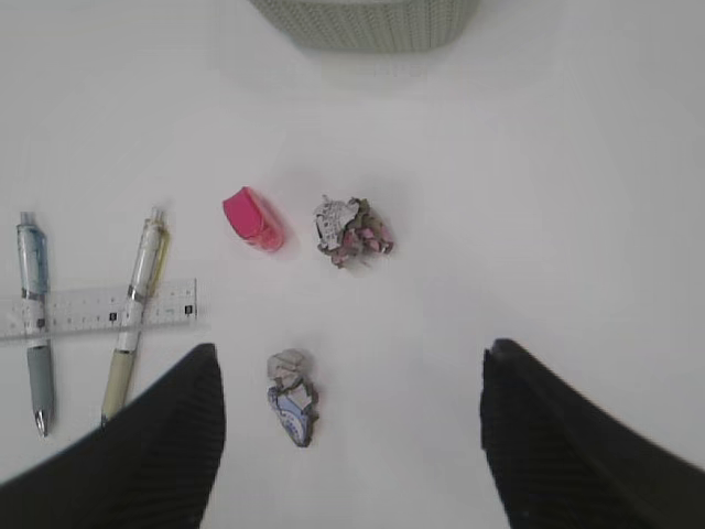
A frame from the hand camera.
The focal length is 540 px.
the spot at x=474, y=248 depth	12.4 inches
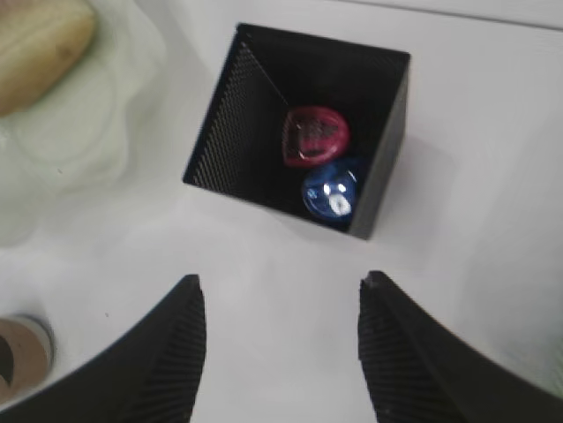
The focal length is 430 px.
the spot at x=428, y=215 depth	9.9 inches
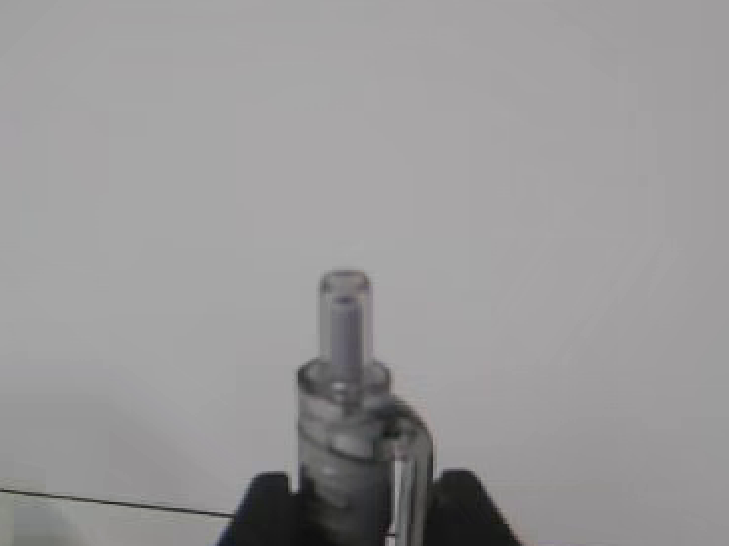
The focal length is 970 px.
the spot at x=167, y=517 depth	16.3 inches
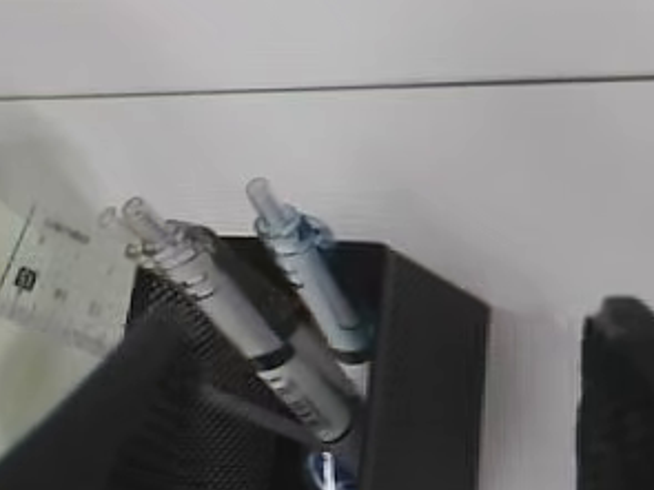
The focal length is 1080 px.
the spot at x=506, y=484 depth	14.0 inches
